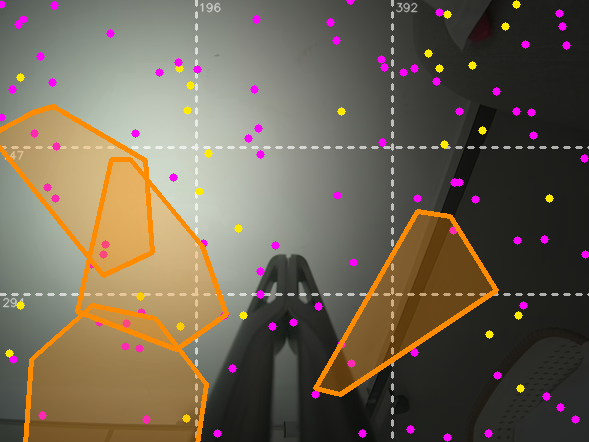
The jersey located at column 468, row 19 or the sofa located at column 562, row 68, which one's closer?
sofa

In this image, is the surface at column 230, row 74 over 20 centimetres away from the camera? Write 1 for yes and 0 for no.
1

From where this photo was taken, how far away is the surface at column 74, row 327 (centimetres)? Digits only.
85.0

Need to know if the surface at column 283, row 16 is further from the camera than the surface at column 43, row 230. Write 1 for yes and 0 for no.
0

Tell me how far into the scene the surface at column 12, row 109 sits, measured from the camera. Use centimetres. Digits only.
58.8

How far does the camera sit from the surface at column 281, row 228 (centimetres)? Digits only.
75.9

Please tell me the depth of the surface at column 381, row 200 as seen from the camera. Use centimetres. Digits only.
74.6

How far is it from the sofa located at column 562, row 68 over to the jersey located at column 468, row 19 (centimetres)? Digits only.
7.8

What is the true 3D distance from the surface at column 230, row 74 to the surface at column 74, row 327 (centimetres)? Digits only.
83.9

